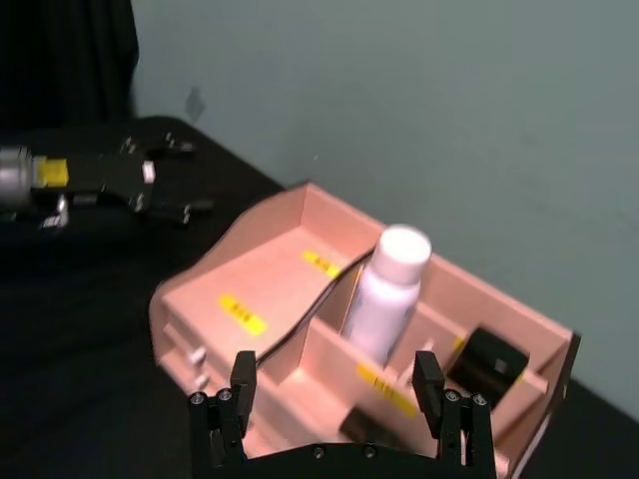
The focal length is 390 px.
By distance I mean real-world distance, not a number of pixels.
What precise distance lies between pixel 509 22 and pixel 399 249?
0.949ft

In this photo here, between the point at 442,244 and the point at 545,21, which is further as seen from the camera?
the point at 442,244

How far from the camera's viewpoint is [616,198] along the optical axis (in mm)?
369

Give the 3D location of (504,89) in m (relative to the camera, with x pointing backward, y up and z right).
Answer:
(-0.403, 0.155, 0.194)

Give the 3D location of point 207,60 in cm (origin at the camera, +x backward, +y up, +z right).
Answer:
(-72.0, 33.1, -20.3)

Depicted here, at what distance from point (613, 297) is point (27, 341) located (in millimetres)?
574

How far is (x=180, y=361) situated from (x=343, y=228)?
20.0 cm

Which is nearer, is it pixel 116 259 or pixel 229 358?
pixel 229 358

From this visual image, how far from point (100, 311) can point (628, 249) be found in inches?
20.79

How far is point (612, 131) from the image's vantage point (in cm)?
35.4

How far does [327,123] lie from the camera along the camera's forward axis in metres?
0.578

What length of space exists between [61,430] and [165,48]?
745 millimetres

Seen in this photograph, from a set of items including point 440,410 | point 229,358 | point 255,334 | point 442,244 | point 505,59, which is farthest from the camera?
point 442,244

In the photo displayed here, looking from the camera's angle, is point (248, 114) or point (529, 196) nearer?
point (529, 196)

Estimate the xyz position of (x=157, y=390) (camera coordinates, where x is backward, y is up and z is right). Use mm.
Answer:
(-342, -132, -140)

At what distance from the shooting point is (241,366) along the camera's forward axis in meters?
0.151

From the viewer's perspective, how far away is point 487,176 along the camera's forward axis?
0.445 m

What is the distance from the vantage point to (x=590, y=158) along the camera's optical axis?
0.372 m

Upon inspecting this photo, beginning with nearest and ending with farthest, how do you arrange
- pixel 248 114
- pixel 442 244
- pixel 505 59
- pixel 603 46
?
pixel 603 46 → pixel 505 59 → pixel 442 244 → pixel 248 114

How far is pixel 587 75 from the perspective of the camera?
0.353 metres

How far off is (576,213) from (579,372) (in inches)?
7.58

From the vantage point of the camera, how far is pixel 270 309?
1.093 ft

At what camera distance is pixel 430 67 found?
448mm
